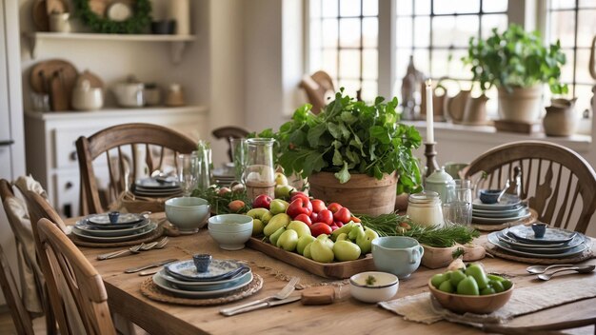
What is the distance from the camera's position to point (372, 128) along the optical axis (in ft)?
7.48

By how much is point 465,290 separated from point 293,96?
3346 mm

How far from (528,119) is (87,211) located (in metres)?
2.05

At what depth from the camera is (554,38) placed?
3.84 m

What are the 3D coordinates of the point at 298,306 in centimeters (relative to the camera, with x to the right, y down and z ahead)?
(0, 30, 172)

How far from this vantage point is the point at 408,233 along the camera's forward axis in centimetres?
206

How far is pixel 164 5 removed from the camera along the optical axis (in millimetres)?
5062

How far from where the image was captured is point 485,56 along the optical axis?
381 cm

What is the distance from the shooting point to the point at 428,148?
2602mm

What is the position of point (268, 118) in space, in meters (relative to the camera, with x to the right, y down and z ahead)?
(-0.18, -0.30, 4.93)

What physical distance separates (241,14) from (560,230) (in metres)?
3.15

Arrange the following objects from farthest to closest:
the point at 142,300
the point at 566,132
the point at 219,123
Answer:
the point at 219,123
the point at 566,132
the point at 142,300

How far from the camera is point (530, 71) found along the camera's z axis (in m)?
3.73

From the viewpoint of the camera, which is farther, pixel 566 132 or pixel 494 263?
pixel 566 132

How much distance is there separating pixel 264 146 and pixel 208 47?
104 inches

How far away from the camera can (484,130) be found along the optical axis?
3836mm

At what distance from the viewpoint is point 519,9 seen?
3.82 metres

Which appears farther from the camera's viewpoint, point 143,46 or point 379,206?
point 143,46

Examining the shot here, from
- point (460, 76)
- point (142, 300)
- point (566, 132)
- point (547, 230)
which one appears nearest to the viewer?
point (142, 300)

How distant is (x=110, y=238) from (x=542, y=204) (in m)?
1.44

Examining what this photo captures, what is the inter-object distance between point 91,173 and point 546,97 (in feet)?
7.31

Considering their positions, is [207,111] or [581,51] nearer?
[581,51]

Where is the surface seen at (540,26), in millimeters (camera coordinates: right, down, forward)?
(1161, -677, 3854)
